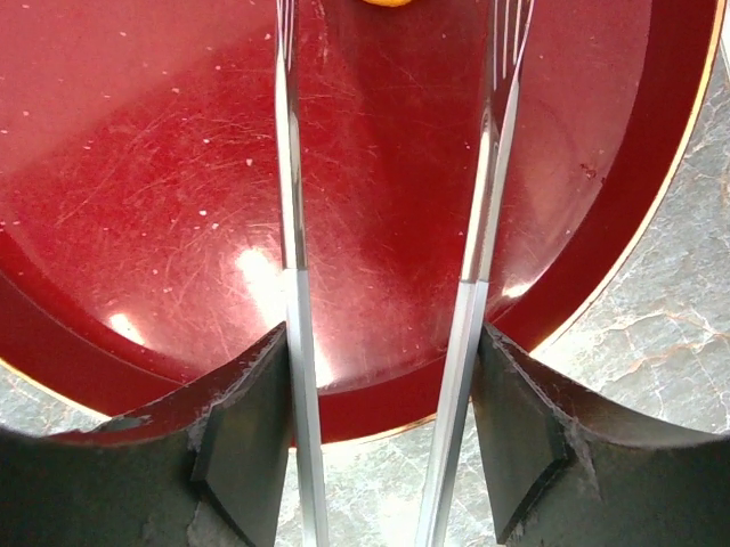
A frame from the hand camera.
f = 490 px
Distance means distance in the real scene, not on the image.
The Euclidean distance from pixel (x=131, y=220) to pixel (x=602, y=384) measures 199 mm.
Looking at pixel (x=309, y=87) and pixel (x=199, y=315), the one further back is pixel (x=199, y=315).
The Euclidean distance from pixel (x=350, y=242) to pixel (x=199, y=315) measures 71 mm.
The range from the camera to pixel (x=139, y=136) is 189 mm.
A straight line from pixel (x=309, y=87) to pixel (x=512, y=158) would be 76 mm long.
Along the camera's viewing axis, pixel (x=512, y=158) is 171 mm out.
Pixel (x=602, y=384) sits 193 mm from the camera.
